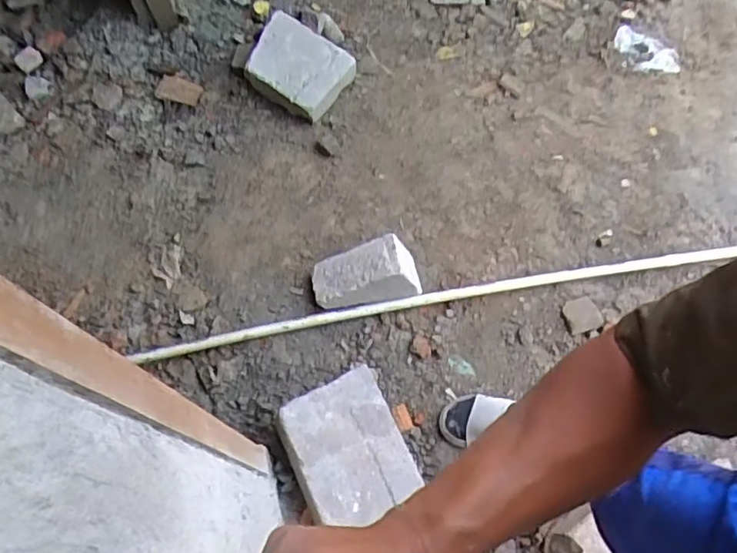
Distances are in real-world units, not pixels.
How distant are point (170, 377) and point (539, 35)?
134.9 centimetres

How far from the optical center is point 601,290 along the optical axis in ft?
4.286

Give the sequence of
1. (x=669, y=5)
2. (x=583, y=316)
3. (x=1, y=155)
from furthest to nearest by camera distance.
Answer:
(x=669, y=5) → (x=1, y=155) → (x=583, y=316)

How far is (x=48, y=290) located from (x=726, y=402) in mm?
1298

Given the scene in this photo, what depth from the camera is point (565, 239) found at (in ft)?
4.488

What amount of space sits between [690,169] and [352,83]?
34.60 inches

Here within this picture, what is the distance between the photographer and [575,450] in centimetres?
33.6

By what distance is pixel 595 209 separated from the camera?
140.9cm

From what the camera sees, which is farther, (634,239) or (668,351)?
(634,239)

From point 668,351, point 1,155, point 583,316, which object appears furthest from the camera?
point 1,155

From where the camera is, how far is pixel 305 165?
1412 millimetres

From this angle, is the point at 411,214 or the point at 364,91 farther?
the point at 364,91

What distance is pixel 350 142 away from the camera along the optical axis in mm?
1441

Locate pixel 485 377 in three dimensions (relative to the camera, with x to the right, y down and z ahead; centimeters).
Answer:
(24.0, 20.7, 121.3)

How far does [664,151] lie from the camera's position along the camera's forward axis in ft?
4.941

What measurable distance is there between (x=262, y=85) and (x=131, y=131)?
0.334m

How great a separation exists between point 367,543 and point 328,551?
3.1cm

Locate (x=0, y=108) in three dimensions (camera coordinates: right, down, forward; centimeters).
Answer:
(-88.7, -40.3, 142.8)

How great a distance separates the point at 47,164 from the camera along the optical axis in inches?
55.60

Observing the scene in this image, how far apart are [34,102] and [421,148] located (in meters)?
0.954

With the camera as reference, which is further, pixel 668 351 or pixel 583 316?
pixel 583 316

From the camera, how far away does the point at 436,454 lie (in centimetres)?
114.8

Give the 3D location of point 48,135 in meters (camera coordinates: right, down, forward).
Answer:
(-0.773, -0.341, 1.431)
